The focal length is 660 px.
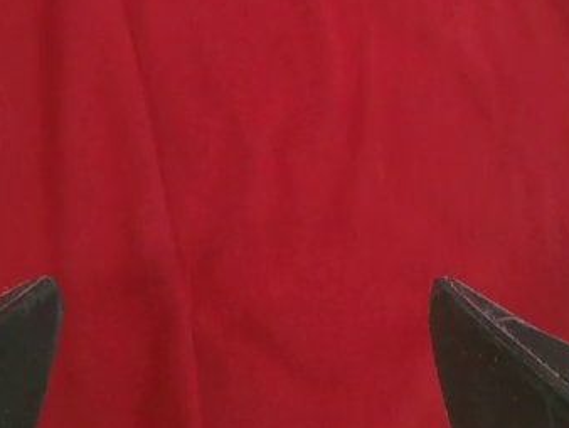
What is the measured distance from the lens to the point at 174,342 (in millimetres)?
301

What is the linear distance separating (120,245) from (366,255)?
0.130 m

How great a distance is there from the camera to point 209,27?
325 millimetres

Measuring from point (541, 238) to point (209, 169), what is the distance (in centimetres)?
21.9

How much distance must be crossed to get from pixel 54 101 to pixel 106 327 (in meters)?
0.102

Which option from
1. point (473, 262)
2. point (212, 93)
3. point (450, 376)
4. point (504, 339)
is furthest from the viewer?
point (473, 262)

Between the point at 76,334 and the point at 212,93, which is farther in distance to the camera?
the point at 212,93

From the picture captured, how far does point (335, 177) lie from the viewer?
1.142ft

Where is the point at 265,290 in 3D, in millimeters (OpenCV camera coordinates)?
(-10, 37, 324)

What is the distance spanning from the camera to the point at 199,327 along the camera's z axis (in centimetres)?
30.8

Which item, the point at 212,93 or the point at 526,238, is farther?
the point at 526,238

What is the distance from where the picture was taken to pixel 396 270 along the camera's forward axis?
14.17 inches

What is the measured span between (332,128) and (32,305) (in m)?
0.240

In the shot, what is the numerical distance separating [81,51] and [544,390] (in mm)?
262

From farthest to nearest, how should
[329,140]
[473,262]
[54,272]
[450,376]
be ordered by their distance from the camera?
[473,262], [329,140], [54,272], [450,376]

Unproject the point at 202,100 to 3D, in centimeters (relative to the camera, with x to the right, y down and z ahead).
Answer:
(-4.0, -5.5, 32.0)

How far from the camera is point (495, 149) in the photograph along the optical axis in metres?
0.401

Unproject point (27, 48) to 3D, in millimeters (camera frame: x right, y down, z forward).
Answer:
(-113, -73, 286)

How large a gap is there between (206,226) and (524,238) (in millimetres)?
205

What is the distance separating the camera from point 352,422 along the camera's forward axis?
339mm

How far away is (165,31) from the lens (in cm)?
31.5

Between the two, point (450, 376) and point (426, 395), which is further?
point (426, 395)

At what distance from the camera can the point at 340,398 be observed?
0.337m
